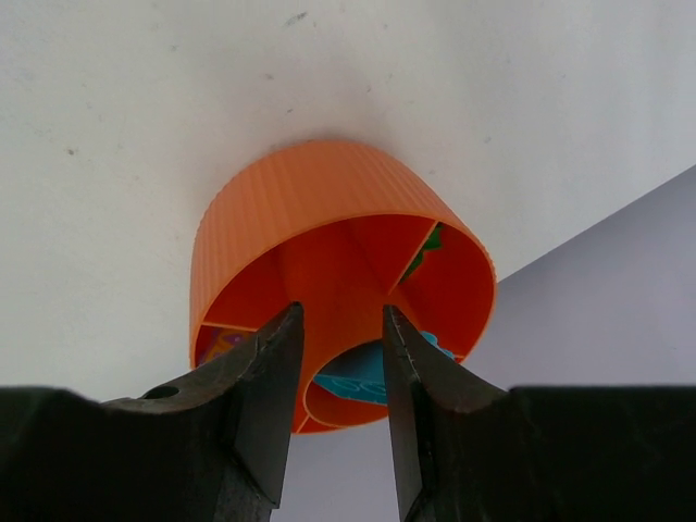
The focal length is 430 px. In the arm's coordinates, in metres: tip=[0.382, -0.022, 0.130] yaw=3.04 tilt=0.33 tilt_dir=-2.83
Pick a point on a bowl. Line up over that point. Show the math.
Bowl: pixel (314, 197)
Spot straight below the gripper: (284, 155)
Error right in the picture ≈ 0.002 m
Error up in the picture ≈ 0.017 m (measured parallel to the ground, though from here the point appears below the landing spot)
Picture right, in the arm's axes = (cos(yaw), sin(yaw)) = (cos(3.04), sin(3.04)) = (-0.995, 0.101)
Picture up, in the arm's axes = (-sin(yaw), cos(yaw)) = (-0.101, -0.995)
Move = error right * picture right + error up * picture up = 0.002 * (-0.995, 0.101) + 0.017 * (-0.101, -0.995) = (-0.004, -0.017) m
New position = tip + move = (0.382, -0.022) + (-0.004, -0.017) = (0.378, -0.039) m
Distance to move = sqrt((-0.004)^2 + (-0.017)^2) = 0.017 m
Lined up before the move (within 0.02 m)? 0.017 < 0.02, so yes
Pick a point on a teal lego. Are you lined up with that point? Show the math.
Teal lego: pixel (364, 378)
Spot straight below the gripper: (284, 155)
Error right in the picture ≈ 0.007 m
Error up in the picture ≈ -0.036 m
Picture right, in the arm's axes = (cos(yaw), sin(yaw)) = (cos(3.04), sin(3.04)) = (-0.995, 0.101)
Picture up, in the arm's axes = (-sin(yaw), cos(yaw)) = (-0.101, -0.995)
Move = error right * picture right + error up * picture up = 0.007 * (-0.995, 0.101) + (-0.036) * (-0.101, -0.995) = (-0.003, 0.037) m
New position = tip + move = (0.382, -0.022) + (-0.003, 0.037) = (0.379, 0.015) m
Distance to move = sqrt((-0.003)^2 + 0.037^2) = 0.037 m
Lined up (within 0.02 m)? 0.037 >= 0.02, so no
